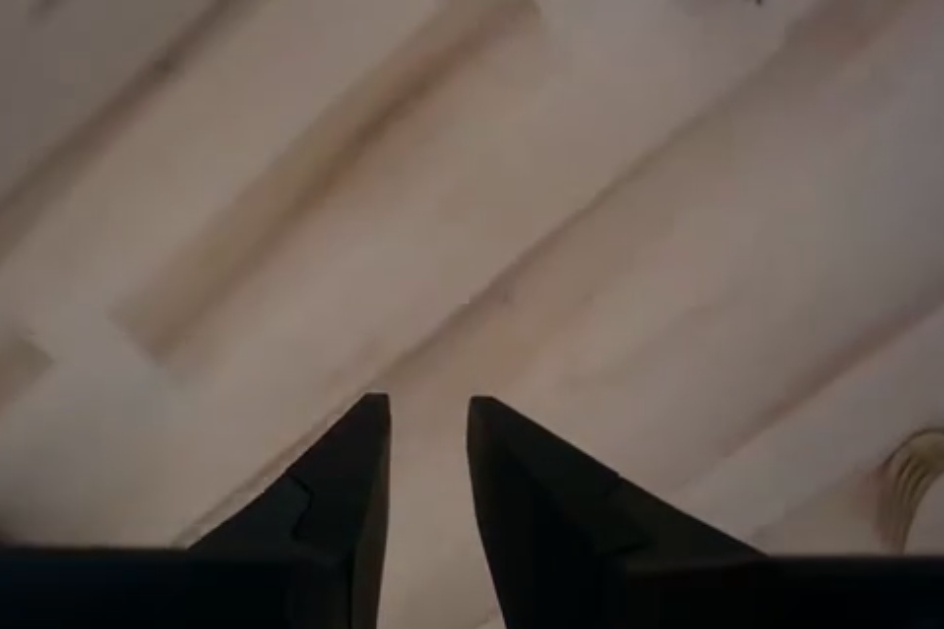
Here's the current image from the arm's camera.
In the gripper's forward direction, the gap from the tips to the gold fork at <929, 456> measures 17 centimetres.
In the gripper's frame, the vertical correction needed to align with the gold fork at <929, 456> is 11 centimetres down.
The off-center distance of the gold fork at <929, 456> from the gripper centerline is 26 centimetres right.
